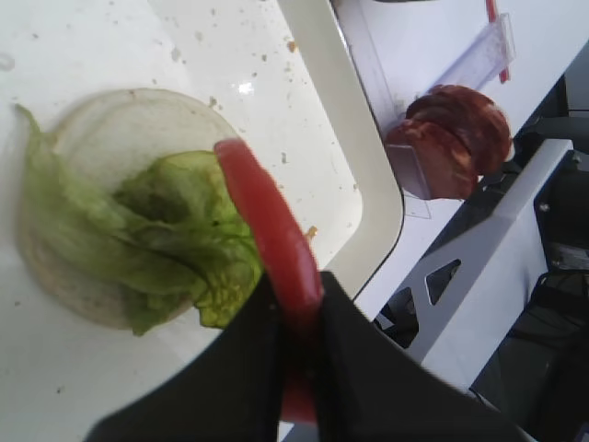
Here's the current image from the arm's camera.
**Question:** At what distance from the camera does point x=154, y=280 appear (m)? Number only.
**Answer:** 0.153

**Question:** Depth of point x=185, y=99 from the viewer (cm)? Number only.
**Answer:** 18.0

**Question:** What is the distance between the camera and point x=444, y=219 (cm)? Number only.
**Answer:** 35.2

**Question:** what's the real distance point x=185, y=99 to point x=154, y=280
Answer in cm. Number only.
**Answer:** 7.2

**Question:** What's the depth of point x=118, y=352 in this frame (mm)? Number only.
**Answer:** 189

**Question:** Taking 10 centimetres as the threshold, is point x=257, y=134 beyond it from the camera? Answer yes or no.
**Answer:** yes

